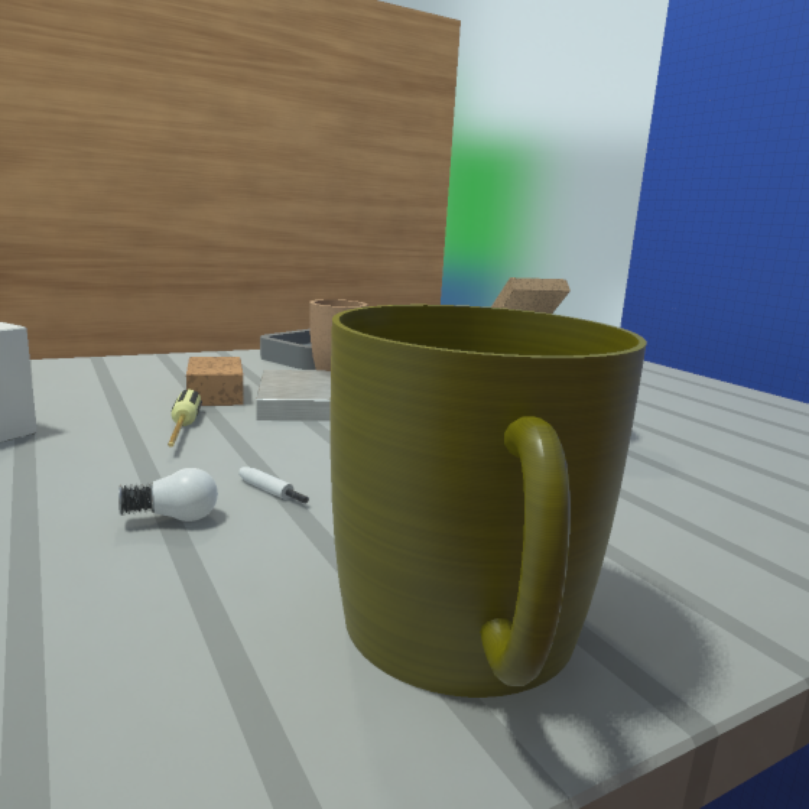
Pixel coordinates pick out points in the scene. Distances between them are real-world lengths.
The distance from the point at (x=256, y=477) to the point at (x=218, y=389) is 153 mm.
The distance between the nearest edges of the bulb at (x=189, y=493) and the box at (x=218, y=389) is 169 mm.
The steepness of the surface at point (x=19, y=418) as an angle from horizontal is 90°.
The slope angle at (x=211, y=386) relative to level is 90°.
